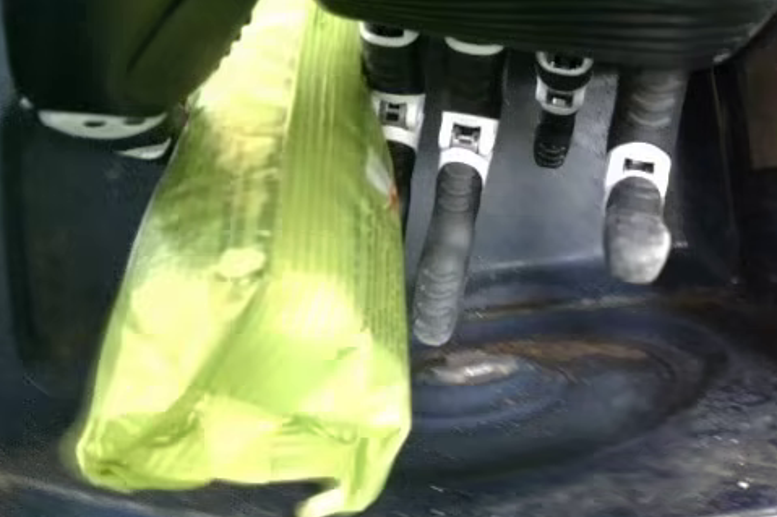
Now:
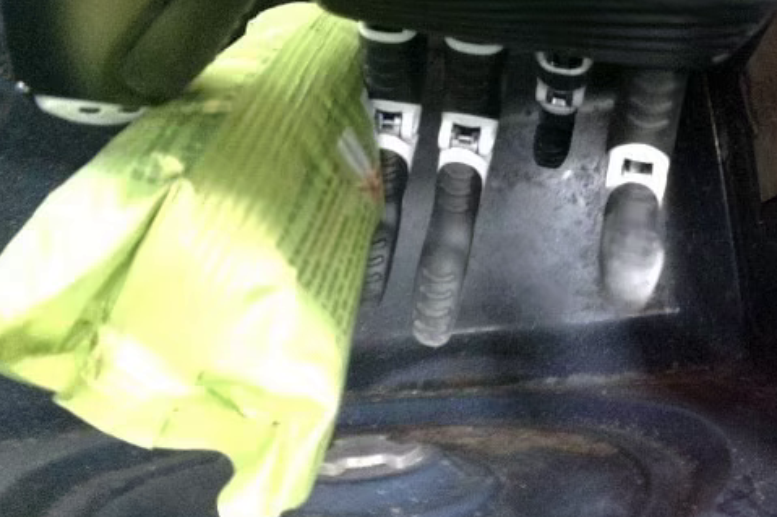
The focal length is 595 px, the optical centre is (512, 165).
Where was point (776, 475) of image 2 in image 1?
[758, 369]
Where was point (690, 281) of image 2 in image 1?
[695, 220]
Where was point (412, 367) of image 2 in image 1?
[474, 296]
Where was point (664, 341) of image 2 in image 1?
[676, 269]
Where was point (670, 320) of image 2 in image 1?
[681, 251]
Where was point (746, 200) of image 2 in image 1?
[742, 161]
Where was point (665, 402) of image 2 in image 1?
[681, 320]
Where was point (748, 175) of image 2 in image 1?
[743, 144]
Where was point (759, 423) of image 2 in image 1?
[749, 336]
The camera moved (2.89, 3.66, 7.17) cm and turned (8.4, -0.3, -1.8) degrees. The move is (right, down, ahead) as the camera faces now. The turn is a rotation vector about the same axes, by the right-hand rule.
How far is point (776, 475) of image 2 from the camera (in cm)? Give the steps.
In image 1: (758, 369)
Lens distortion: too large to triangulate
Estimated depth ~ 11.9 cm
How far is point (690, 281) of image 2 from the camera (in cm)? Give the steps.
In image 1: (695, 220)
Lens distortion: small
Without the rotation = (695, 220) rotated by (-8.4, 0.3, 1.8) degrees = (700, 316)
Disparity in y = 316 - 281 = 35 px
Pixels from centre = 316 - 165 = 151 px
Depth = (focal length * move down - pixels from centre * move ahead) / disparity = (595 * 3.66 - 151 * 7.17) / 35 = (2177.7 - 1082.67) / 35 = 1095.03 / 35 = 31.3 cm
